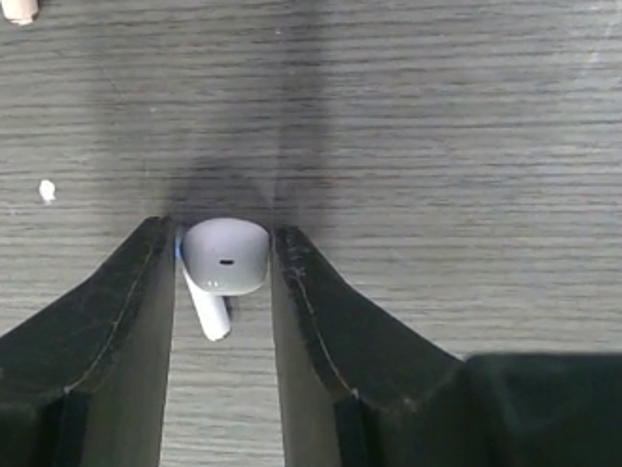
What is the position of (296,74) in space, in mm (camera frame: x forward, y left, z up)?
(131, 3, 29)

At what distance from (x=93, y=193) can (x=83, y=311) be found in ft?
0.19

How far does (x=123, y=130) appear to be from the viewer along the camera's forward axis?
0.456 ft

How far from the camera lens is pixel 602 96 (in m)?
0.13

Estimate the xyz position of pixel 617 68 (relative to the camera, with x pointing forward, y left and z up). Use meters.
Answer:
(0.129, -0.052, 0.028)

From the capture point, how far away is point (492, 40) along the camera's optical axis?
12.7 cm

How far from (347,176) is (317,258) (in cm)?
2.6

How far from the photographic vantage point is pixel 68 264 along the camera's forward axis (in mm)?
158

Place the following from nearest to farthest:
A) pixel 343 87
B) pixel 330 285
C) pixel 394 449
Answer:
pixel 394 449 < pixel 330 285 < pixel 343 87

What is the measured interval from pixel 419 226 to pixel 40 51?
0.262ft

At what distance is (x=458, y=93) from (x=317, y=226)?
38 millimetres

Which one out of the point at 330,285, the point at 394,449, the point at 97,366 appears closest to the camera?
the point at 394,449

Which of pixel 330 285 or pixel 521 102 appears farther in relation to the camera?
pixel 521 102

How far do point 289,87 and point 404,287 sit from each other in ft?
0.16

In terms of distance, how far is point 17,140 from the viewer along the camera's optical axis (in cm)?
14.2

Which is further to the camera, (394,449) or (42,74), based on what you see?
(42,74)

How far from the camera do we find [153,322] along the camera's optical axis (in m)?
0.11

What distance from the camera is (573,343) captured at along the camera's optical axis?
0.16 m

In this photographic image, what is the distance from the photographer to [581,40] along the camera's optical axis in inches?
4.97

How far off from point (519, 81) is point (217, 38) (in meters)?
0.05

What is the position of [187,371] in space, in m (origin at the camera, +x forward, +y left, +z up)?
(0.173, 0.029, -0.032)

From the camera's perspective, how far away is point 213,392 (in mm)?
176

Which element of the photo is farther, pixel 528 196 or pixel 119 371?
pixel 528 196
